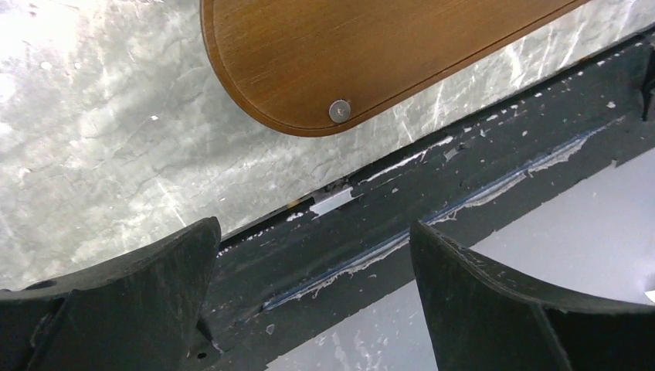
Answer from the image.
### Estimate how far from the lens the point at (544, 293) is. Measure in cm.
The camera is 7.0 cm from the point at (544, 293).

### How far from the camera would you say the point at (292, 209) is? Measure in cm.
21.8 cm or so.

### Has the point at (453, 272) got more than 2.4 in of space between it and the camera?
yes

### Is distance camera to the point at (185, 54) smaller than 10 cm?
no

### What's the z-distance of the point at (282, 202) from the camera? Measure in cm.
It's 21.2 cm away.

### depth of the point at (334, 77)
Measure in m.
Estimated at 0.159 m.

